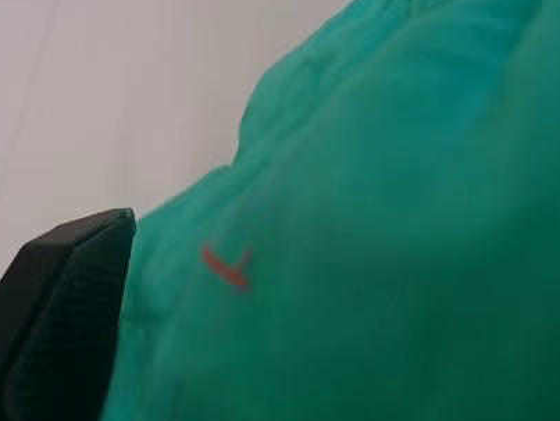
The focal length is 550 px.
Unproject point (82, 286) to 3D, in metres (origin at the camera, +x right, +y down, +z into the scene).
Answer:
(-0.028, 0.011, 0.079)

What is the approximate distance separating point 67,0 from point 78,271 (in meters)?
0.28

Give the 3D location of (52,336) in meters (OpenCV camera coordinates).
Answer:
(-0.029, 0.016, 0.069)

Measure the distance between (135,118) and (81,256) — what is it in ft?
0.61

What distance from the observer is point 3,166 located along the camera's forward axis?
10.46 inches

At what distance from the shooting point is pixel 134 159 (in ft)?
0.80

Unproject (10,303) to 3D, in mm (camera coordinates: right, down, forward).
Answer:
(-33, 12, 68)

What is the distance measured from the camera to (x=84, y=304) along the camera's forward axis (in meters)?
0.08

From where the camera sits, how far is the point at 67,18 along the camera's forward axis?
11.76 inches

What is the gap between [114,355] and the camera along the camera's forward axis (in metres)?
0.09

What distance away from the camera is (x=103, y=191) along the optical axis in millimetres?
241

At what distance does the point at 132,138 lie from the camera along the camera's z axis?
0.25m

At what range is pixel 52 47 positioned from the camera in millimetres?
292

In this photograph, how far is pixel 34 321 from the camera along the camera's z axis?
0.07 m
